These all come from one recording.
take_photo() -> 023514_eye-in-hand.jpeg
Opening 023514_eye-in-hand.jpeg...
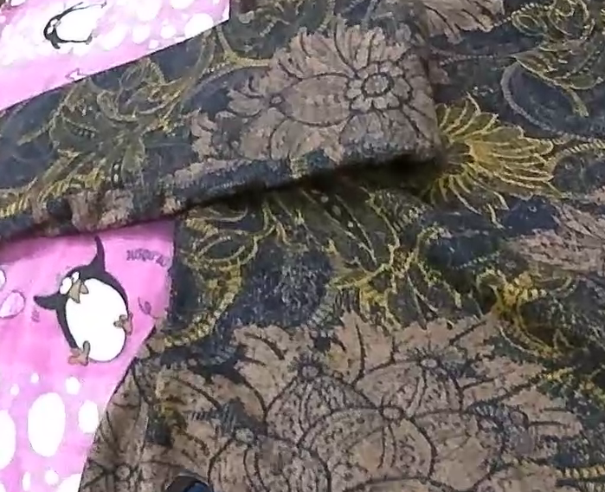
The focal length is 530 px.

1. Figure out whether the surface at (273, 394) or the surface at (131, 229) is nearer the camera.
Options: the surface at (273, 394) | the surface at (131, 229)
the surface at (273, 394)
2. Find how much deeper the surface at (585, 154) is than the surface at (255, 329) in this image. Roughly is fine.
0.04 m.
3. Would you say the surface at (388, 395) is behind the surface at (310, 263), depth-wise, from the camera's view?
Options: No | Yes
No
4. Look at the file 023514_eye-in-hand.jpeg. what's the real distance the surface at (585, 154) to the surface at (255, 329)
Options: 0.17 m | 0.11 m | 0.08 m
0.17 m
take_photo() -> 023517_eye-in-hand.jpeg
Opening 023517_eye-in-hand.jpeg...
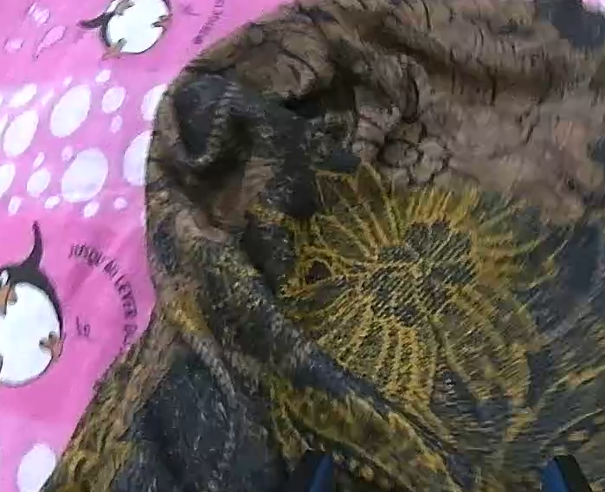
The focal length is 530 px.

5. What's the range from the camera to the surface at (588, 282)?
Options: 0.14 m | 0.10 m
0.14 m
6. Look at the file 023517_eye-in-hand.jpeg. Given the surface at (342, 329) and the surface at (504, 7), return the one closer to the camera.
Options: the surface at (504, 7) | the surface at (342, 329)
the surface at (342, 329)
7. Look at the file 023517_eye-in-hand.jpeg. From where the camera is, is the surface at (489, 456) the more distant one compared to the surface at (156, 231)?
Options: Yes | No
No
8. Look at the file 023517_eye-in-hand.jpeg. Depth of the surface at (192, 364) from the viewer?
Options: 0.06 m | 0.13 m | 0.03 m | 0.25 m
0.13 m
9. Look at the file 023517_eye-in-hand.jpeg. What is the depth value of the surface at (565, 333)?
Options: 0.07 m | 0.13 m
0.13 m
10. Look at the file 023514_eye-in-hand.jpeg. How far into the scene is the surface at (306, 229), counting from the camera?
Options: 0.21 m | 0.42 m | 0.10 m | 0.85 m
0.21 m
